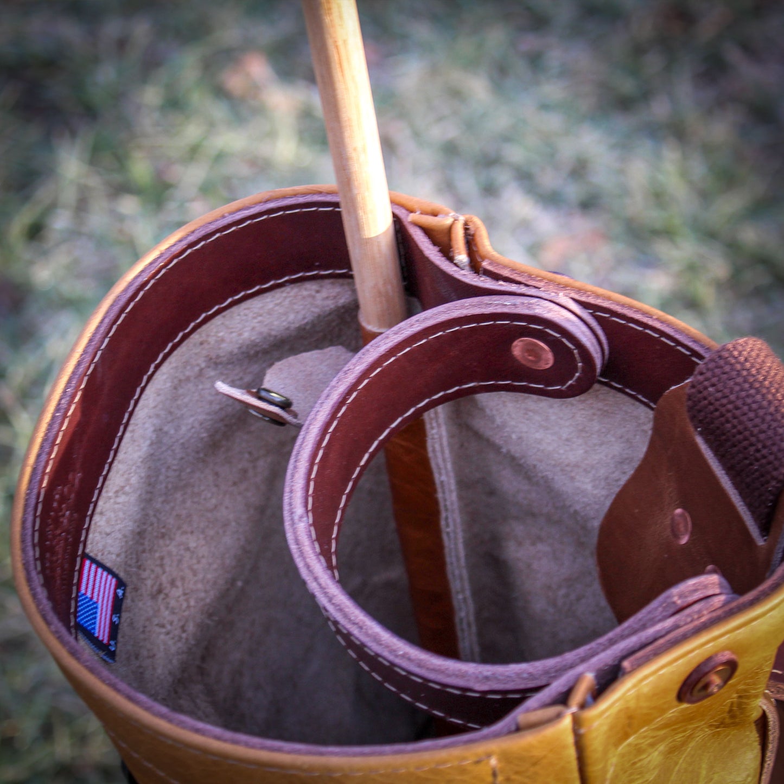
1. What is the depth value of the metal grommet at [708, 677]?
about 13.7 inches
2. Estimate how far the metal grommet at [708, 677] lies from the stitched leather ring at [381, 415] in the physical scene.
about 6.0 inches
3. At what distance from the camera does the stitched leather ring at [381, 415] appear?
about 17.3 inches
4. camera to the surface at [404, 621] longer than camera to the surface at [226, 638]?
yes
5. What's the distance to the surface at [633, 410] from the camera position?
about 17.6 inches
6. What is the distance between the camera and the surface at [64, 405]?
about 16.0 inches
